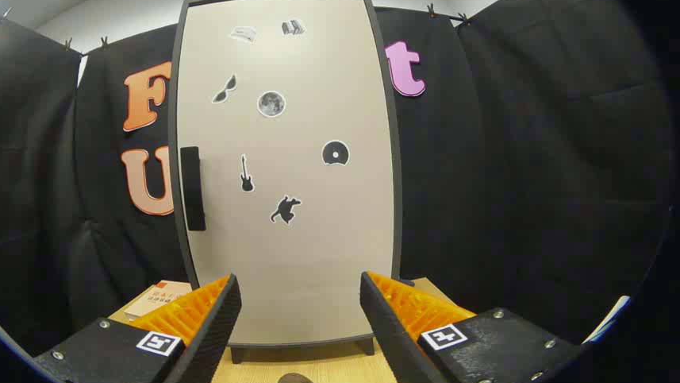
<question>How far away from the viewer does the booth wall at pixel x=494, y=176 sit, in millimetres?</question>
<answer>~1015 mm</answer>
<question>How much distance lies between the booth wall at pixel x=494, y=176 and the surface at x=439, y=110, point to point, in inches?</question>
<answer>~16.2 in</answer>
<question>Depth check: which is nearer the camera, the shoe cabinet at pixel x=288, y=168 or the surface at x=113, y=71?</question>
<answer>the shoe cabinet at pixel x=288, y=168</answer>
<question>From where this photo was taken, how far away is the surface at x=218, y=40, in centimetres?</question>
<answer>~34.5 cm</answer>
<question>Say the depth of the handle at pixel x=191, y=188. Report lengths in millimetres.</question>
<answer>~339 mm</answer>
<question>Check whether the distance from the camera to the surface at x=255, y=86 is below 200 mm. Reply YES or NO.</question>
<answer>NO</answer>
